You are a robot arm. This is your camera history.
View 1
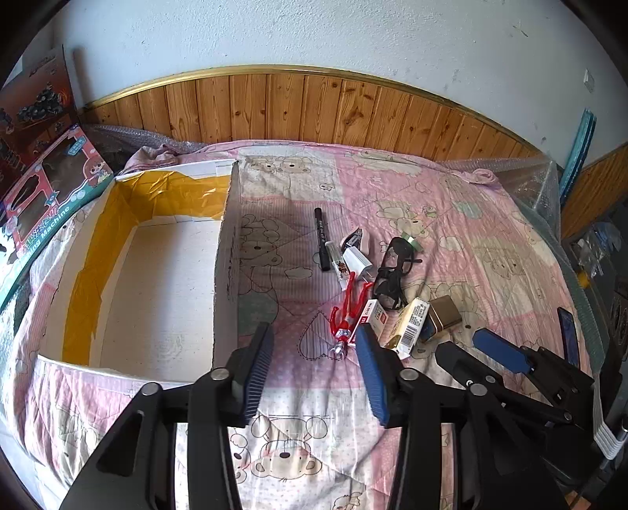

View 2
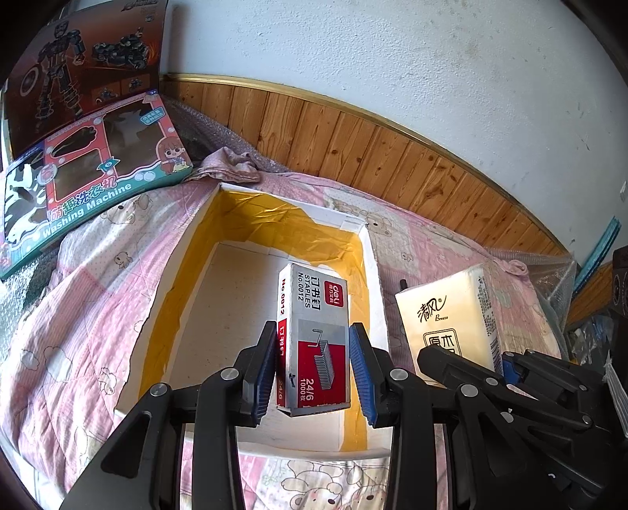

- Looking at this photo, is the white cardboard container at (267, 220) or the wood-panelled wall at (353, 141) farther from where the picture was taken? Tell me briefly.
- the wood-panelled wall
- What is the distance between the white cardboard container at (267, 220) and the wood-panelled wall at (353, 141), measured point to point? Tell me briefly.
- It comes to 0.346 m.
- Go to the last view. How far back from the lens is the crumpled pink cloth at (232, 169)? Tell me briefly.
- The depth is 0.474 m.
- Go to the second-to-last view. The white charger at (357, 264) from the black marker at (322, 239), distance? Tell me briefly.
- ~0.074 m
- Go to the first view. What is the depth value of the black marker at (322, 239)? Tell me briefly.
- Looks like 0.384 m.
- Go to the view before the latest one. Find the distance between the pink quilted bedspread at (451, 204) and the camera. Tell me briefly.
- Maybe 0.528 m.
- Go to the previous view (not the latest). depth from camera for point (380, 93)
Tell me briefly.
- 0.479 m, roughly.
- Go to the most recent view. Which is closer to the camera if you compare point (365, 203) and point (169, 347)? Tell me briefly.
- Point (169, 347) sits closer.
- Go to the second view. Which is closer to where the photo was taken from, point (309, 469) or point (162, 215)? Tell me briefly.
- point (309, 469)
